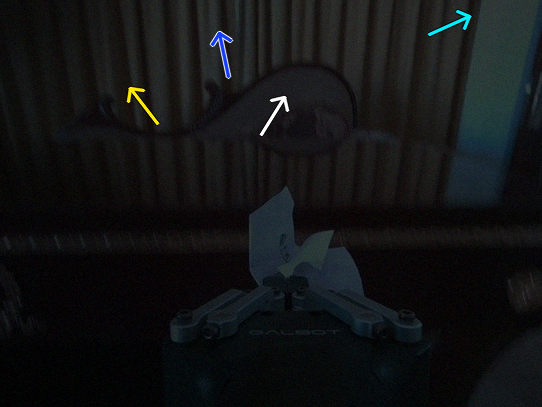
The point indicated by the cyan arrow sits 224 cm from the camera.
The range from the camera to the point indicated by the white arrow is 175 cm.
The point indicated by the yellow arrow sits 224 cm from the camera.
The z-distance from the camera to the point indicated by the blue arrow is 215 cm.
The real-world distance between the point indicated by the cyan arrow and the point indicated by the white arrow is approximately 155 cm.
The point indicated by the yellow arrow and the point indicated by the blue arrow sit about 70 cm from each other.
